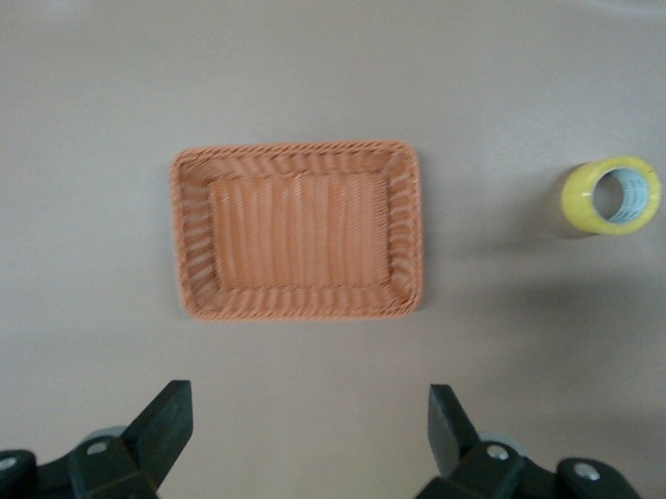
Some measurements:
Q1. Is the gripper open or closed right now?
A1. The gripper is open, with its two fingers well apart.

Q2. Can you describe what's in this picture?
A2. An empty woven basket and a roll of yellow tape sit on a plain pale surface, with two black gripper fingers reaching in from the bottom edge.

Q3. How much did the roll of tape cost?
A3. Can't tell from the photo.

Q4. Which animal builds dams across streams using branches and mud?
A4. Beavers build dams out of branches and mud.

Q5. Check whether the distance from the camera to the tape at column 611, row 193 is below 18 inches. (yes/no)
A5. No.

